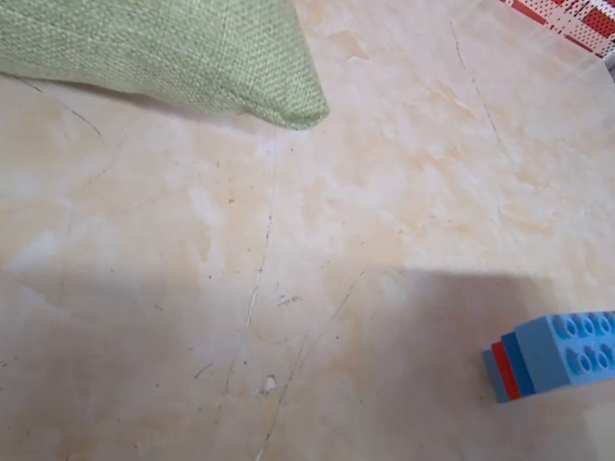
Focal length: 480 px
The point at (181, 317) and the point at (220, 16): which of them is farther from the lens? Reply in plain English. Farther: the point at (181, 317)
Give an estimate of the distance between the toy building blocks at (591, 349) and the point at (526, 245). Reply in plain English. Straight line: 17.5 cm.
The toy building blocks at (591, 349) is how far from the camera? Reply in plain English. That's 25.4 cm.
Can you tell me which is farther away, the point at (359, 227) or the point at (518, 109)? Reply in plain English. the point at (518, 109)
distance from the point at (220, 16) to the point at (518, 117)? Reply in plain English. 43.3 cm
Estimate depth: the point at (526, 245). Reply in plain English. Roughly 41.9 cm.
